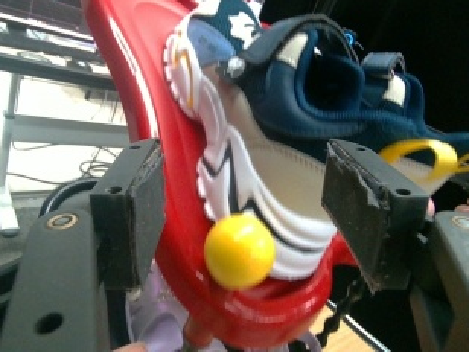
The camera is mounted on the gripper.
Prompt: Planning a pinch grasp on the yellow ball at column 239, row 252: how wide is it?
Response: 3.2 cm

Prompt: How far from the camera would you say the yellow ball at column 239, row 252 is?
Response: 14.5 cm

